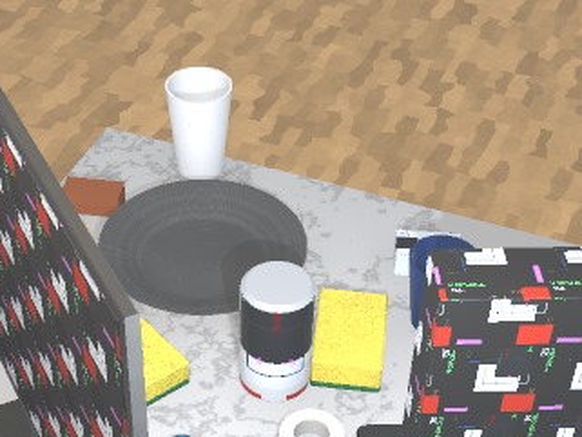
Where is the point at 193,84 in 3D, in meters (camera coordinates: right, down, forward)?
(-0.109, -0.148, 1.350)

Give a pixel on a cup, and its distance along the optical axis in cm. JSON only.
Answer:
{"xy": [198, 120], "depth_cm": 130.3}

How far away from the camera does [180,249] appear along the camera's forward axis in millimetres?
1266

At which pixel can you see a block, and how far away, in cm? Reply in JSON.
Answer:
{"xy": [95, 194], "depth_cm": 129.6}

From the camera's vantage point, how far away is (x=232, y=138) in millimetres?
2779

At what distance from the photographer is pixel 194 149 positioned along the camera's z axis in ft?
4.370

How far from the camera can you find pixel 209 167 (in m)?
1.354

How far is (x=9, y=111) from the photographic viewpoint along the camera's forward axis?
679mm

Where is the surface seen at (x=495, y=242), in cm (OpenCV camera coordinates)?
(21.7, 2.5, 129.9)

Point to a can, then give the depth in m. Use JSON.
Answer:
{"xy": [276, 330], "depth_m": 1.046}

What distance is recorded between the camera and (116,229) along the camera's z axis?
126.5 centimetres

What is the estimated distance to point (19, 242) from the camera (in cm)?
74.1

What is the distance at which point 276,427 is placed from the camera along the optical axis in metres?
1.086
